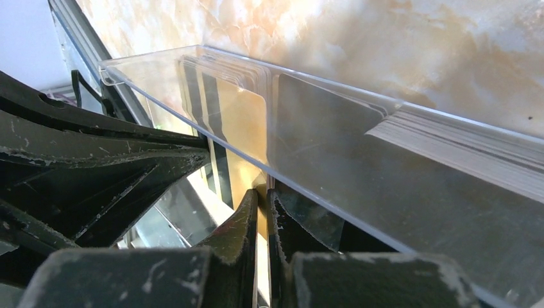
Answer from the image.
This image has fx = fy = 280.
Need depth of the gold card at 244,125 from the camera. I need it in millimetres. 114 mm
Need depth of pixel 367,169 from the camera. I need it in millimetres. 96 mm
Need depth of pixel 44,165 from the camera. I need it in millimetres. 89 mm
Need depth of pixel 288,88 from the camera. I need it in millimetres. 128 mm
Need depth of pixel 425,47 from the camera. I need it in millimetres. 87 mm
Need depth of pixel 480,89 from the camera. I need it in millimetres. 81 mm
